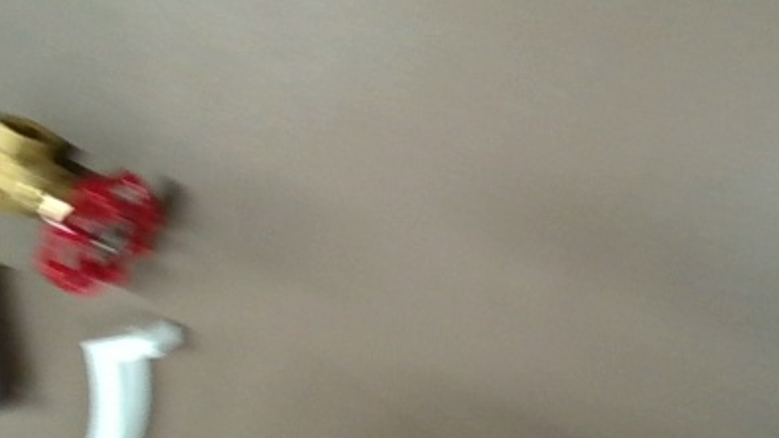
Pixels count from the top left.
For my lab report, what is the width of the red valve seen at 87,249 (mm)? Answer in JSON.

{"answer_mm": 49}

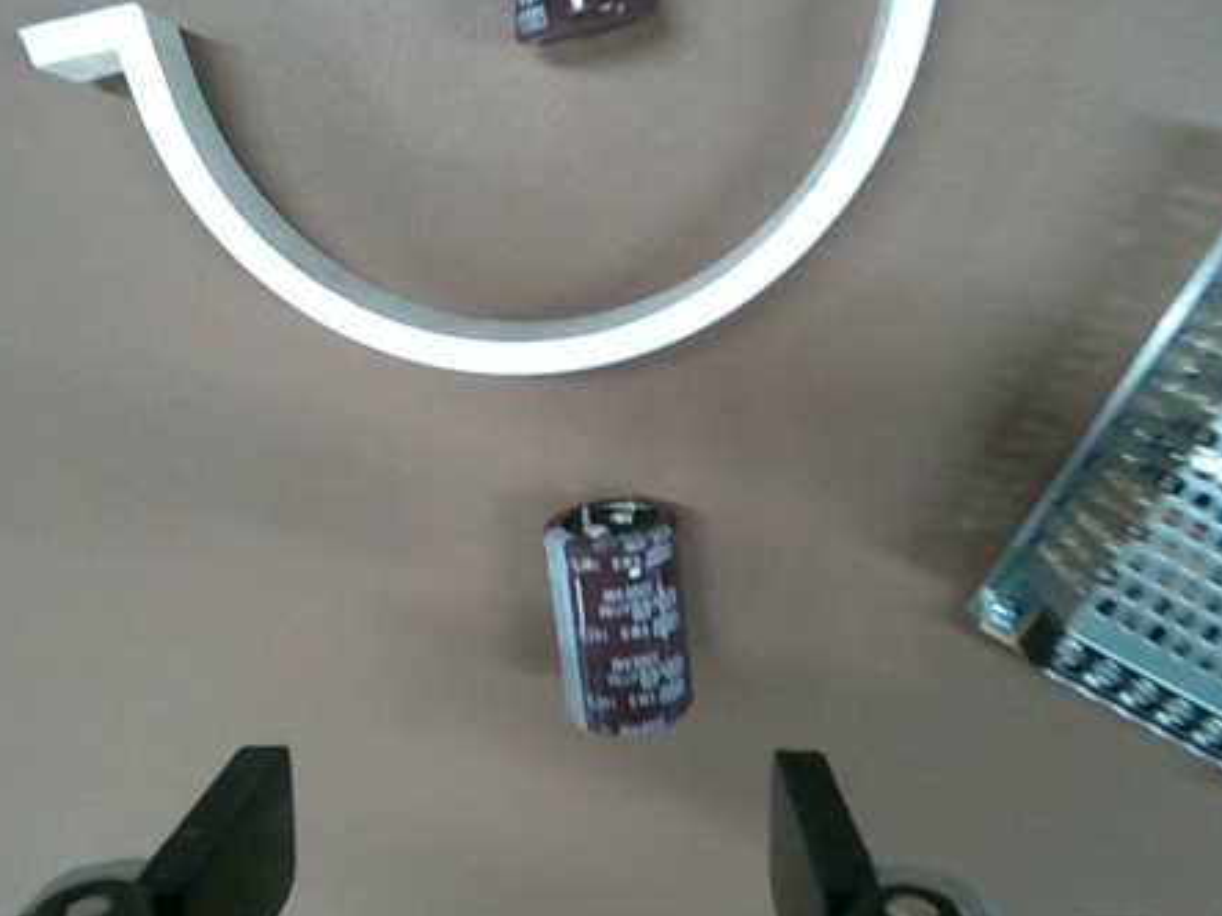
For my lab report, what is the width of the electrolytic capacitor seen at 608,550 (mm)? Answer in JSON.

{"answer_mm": 28}

